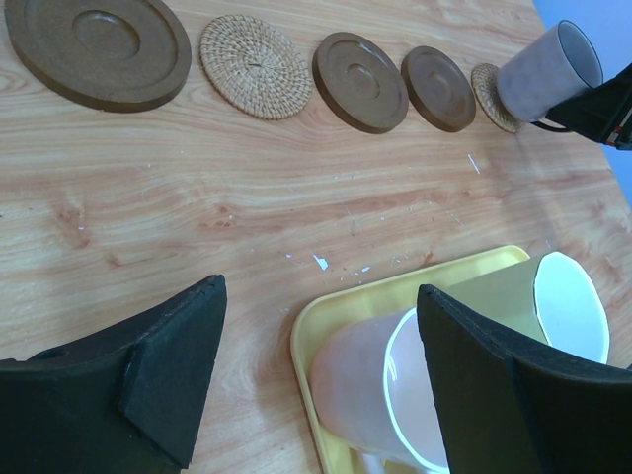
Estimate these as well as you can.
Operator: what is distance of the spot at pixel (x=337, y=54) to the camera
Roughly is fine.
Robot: About 37 cm
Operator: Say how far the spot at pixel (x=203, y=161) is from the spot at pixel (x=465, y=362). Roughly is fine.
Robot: About 23 cm
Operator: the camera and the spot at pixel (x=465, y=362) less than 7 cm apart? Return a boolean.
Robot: False
